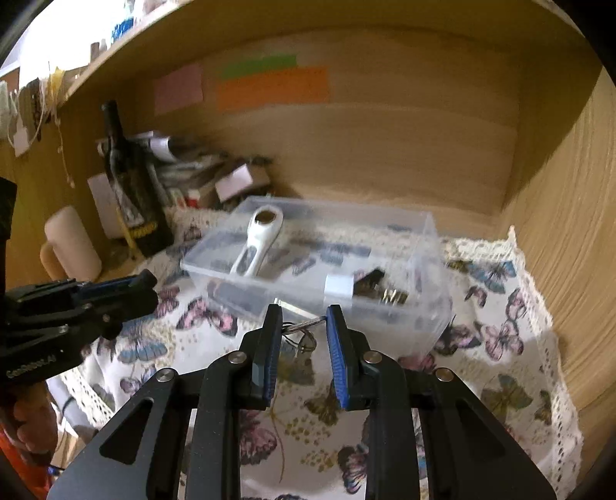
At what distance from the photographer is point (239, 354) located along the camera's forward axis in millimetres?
79

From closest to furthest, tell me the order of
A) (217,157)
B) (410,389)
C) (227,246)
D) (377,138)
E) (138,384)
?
(410,389) < (138,384) < (227,246) < (377,138) < (217,157)

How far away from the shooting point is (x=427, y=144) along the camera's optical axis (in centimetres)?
30.1

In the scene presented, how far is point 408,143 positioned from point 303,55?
0.703ft

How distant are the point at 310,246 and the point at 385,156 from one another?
0.189 m

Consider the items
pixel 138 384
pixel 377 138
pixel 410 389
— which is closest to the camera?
pixel 410 389

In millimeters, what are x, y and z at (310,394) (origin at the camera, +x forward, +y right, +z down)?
(182, 8, 122)

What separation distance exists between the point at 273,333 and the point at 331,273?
0.213m

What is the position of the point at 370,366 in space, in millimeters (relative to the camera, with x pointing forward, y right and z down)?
(75, 24, 39)

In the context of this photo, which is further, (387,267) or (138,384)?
(387,267)

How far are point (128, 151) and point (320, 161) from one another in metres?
0.324

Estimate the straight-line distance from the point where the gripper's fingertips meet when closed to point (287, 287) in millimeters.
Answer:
59

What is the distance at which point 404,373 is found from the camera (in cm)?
6.9

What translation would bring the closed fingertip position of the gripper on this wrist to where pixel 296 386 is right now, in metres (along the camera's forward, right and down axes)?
(0.059, -0.006, 0.081)

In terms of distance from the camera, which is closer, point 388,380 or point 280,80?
point 388,380

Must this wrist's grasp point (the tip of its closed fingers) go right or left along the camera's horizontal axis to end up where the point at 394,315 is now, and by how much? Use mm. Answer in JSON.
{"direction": "right", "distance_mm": 69}

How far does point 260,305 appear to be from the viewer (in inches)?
8.58

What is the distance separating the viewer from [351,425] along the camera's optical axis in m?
0.154

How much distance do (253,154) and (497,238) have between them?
0.470 meters

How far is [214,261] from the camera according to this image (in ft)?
0.906

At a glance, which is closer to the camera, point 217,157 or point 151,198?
point 151,198

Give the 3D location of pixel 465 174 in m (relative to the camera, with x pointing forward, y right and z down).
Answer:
(0.303, 0.266, -0.131)

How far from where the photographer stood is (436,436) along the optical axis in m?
0.046

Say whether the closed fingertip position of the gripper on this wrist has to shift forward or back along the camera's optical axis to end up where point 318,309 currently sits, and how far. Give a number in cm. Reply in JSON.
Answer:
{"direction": "forward", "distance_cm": 6.3}

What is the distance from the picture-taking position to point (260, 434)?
0.152 m

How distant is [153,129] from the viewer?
1.360 ft

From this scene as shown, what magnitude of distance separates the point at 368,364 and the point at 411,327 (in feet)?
0.375
